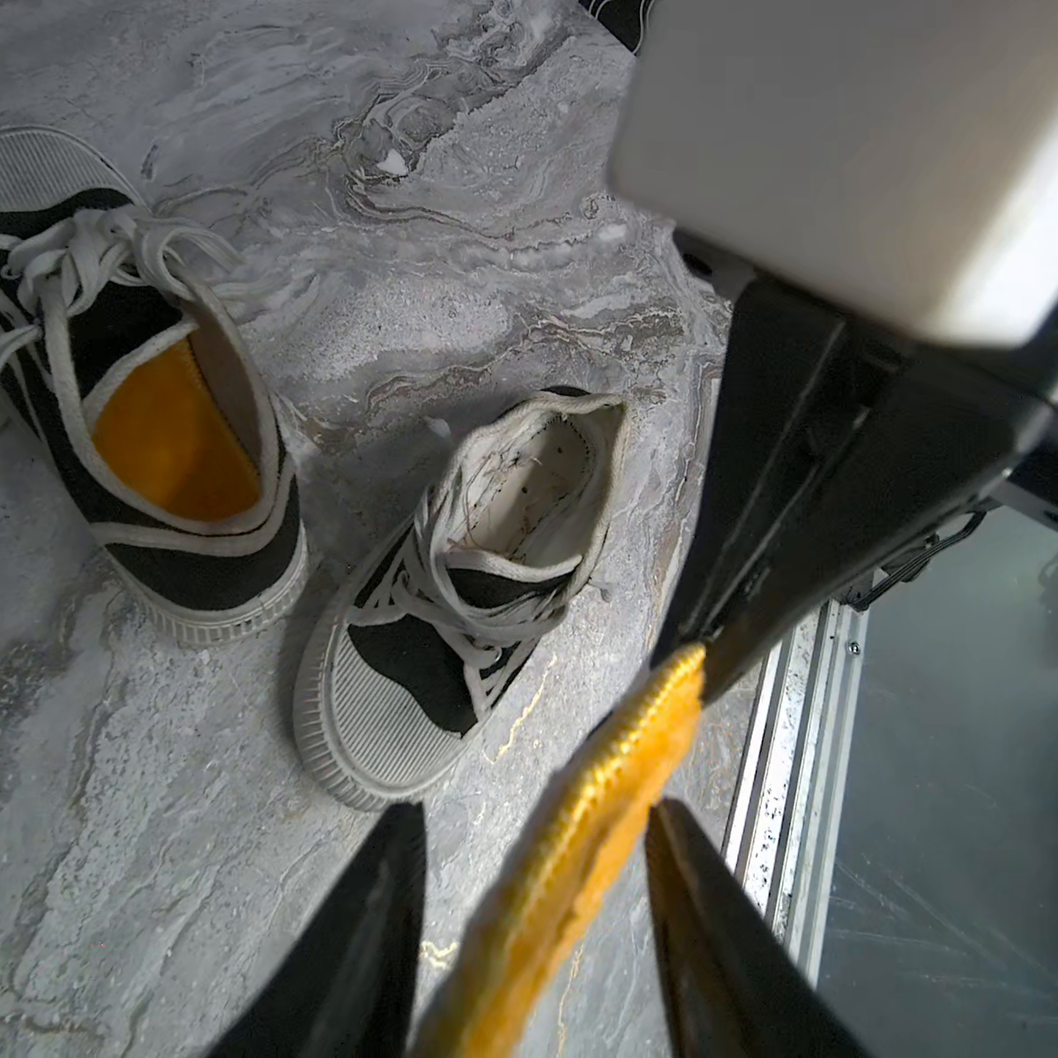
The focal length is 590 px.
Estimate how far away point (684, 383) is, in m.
0.465
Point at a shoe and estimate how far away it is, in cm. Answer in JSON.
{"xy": [89, 321], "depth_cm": 23.8}
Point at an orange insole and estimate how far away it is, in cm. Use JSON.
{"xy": [171, 450], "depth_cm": 26.5}
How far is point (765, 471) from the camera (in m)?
0.125
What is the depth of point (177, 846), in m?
0.257
